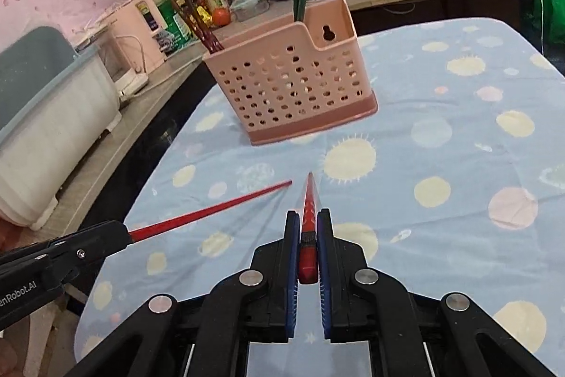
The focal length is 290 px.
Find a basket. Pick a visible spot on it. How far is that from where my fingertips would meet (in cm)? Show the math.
Where the fingertips would meet: pixel (312, 229), depth ≈ 12.9 cm
Basket: pixel (290, 78), depth ≈ 34.6 cm
Forward = object depth - fingertip depth = 34.6 - 12.9 = 21.7 cm
Right of the fingertips ≈ -2.4 cm
Down from the fingertips ≈ -12.0 cm
Straight-line distance = sqrt(forward^2 + right^2 + down^2) = sqrt(21.7^2 + (-2.4)^2 + (-12.0)^2) = 24.9 cm
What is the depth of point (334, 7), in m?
0.34
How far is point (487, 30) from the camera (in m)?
0.45
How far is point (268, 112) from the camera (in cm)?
38.2
